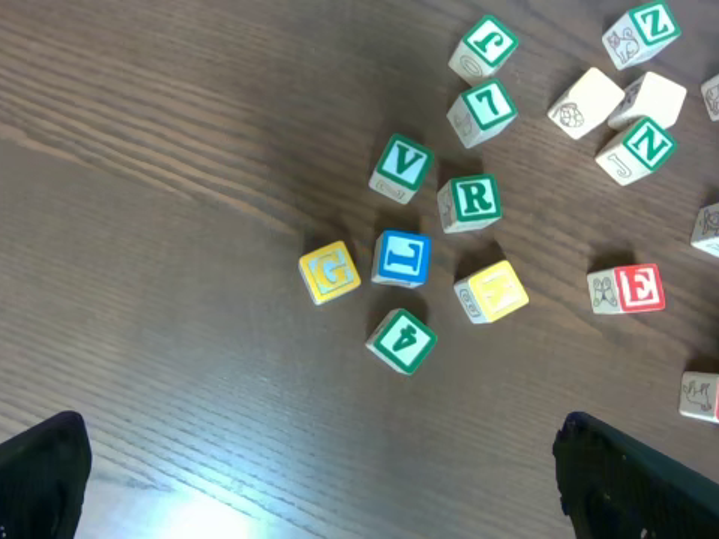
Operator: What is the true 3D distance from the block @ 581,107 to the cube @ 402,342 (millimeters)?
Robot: 201mm
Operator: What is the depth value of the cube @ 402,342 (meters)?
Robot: 0.295m
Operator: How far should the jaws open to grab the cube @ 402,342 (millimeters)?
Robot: 33mm
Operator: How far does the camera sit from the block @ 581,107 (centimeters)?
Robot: 32.4cm
